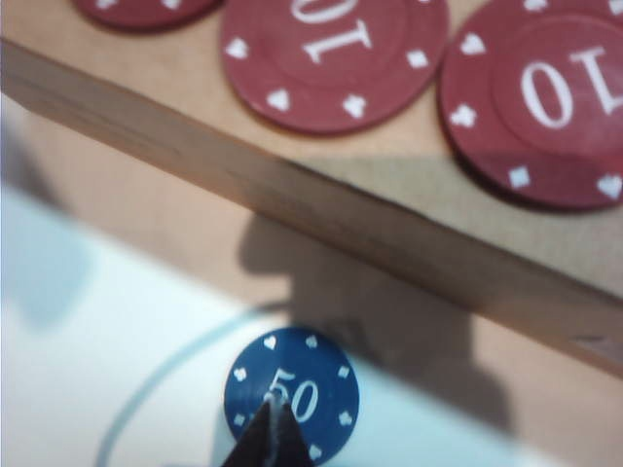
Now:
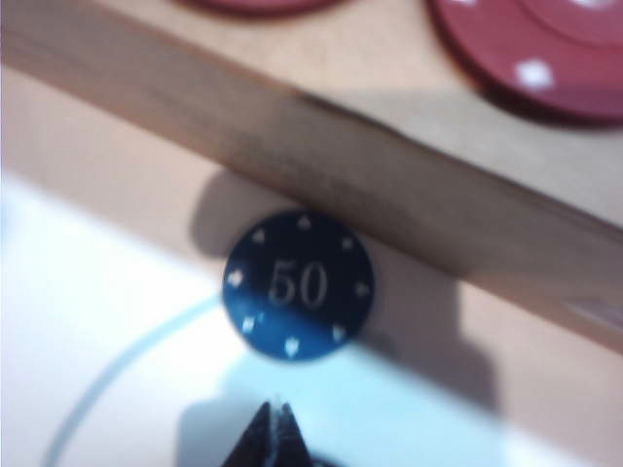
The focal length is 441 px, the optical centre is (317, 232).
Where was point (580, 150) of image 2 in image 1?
[556, 228]
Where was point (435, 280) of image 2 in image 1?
[453, 315]
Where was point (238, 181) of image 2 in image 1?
[281, 230]
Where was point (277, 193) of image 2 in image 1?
[315, 240]
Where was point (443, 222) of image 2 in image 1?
[458, 271]
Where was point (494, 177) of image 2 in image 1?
[495, 247]
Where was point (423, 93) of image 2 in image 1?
[442, 188]
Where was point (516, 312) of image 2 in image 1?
[524, 343]
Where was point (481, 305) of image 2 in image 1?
[493, 336]
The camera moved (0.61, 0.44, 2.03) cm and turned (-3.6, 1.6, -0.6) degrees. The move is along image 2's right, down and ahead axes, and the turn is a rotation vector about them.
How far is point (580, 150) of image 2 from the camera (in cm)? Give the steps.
Match in image 1: (556, 228)
Lens distortion: small
With the camera's turn undone = (556, 228) rotated by (3.6, -1.6, 0.6) degrees = (541, 203)
Parallax in y = 203 − 150 = 53 px
Pixels from centre = 203 − 232 = -29 px
Depth = (focal length × move down − pixels from centre × move ahead) ÷ parallax = (441 × 0.44 − (-29) × 2.03) ÷ 53 = (194.04 − (-58.87)) ÷ 53 = 252.91 ÷ 53 = 4.8 cm
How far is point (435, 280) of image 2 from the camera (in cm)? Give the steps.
Match in image 1: (453, 315)
Lens distortion: small
With the camera's turn undone = (453, 315) rotated by (3.6, -1.6, 0.6) degrees = (438, 287)
Parallax in y = 287 − 280 = 7 px, too small to triangulate
Estimated depth ≈ 11.4 cm
